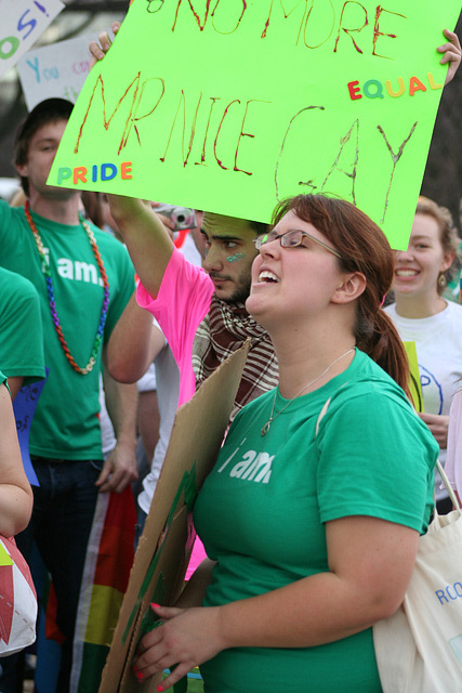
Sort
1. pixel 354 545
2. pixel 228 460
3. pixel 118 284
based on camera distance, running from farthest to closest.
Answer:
1. pixel 118 284
2. pixel 228 460
3. pixel 354 545

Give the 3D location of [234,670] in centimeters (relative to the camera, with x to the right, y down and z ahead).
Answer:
(1, 56, 298)

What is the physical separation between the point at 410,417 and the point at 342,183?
3.50 ft

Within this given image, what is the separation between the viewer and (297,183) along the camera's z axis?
3904 mm

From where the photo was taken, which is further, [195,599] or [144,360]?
[144,360]

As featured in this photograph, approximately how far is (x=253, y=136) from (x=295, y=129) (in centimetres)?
10

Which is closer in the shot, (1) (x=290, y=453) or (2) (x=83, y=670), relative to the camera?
(1) (x=290, y=453)

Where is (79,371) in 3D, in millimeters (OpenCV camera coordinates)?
(-559, 94, 6355)

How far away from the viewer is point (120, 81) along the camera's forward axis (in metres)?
4.18

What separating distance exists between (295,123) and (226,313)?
1.97 ft

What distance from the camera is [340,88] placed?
13.1ft

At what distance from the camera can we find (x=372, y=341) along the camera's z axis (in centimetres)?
353

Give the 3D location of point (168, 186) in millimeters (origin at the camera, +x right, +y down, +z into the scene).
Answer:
(-143, -365, 3939)

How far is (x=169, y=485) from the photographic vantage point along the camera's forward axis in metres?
2.86

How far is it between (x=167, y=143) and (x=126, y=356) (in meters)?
1.62

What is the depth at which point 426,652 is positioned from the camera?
108 inches

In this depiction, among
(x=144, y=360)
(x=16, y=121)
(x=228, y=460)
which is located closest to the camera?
(x=228, y=460)

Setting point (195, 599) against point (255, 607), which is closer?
point (255, 607)

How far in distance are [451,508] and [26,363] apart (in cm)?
171

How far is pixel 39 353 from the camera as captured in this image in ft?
16.8

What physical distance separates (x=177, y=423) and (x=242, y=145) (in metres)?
1.42

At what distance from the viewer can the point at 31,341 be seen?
5117 millimetres

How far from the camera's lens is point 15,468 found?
3.83m
